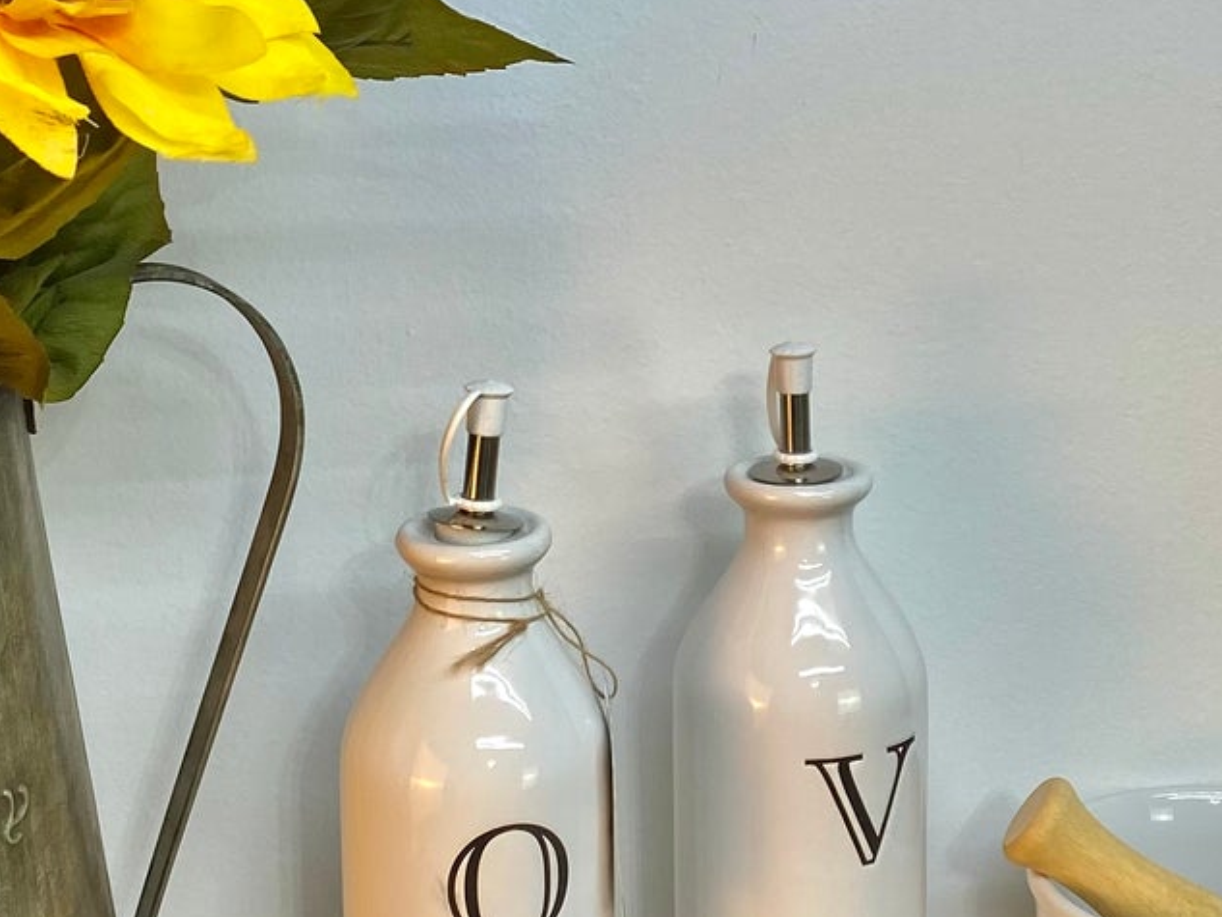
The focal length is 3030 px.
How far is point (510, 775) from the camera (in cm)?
78.2
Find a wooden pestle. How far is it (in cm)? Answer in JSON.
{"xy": [1128, 879], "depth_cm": 85.9}
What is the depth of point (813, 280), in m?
0.90
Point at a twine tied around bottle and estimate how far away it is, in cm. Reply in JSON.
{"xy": [516, 624], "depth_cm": 79.0}
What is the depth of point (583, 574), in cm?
89.9
